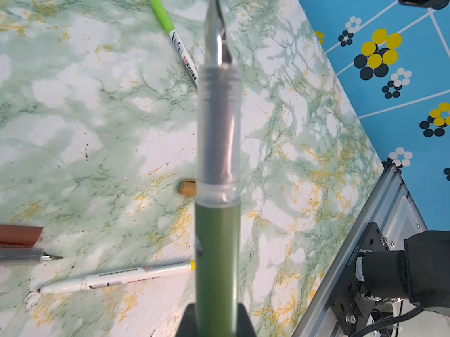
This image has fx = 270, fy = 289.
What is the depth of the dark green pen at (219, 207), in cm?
6.6
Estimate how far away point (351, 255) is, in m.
0.431
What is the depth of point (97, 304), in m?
0.213
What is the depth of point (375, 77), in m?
0.600
